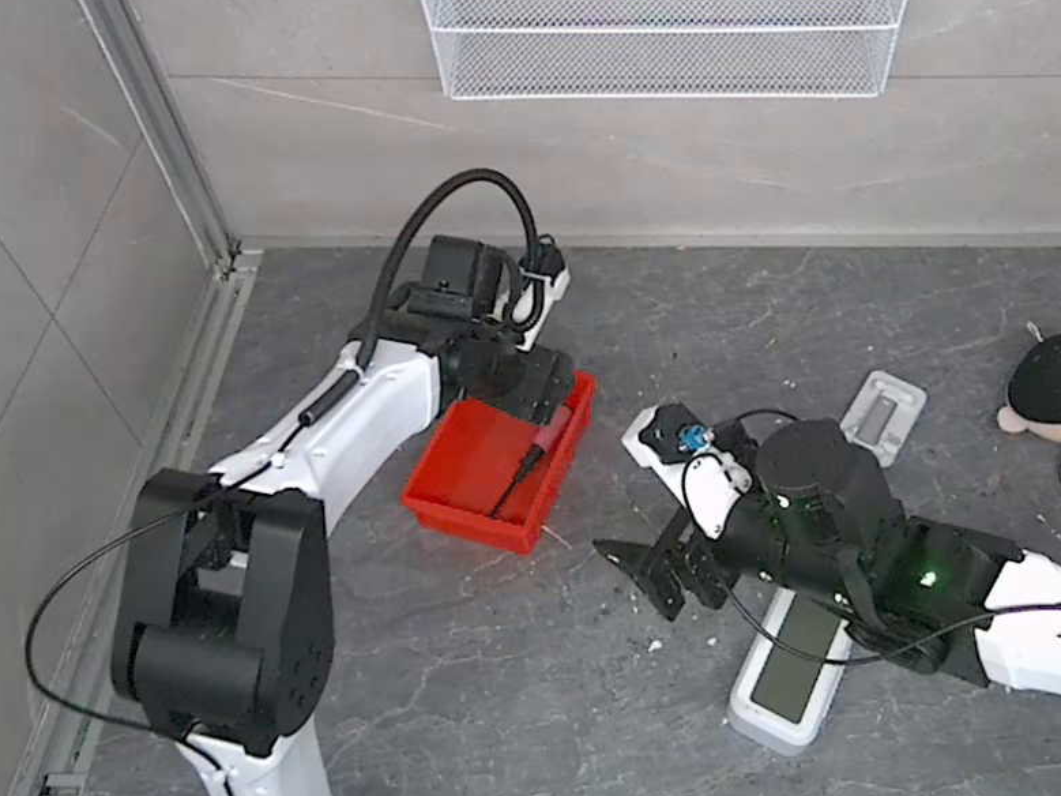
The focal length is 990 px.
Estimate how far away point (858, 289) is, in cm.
119.6
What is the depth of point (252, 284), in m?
1.214
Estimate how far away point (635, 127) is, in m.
1.149
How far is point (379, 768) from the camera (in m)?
0.840
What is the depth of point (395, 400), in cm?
63.1
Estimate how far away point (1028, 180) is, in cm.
121.6
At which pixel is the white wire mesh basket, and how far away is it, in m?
(503, 23), 0.959 m
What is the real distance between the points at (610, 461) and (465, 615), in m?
0.212
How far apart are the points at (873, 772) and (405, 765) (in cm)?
39.7
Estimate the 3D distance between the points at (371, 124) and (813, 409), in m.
0.593
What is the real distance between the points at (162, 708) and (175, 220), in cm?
82.2
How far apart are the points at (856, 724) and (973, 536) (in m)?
0.349
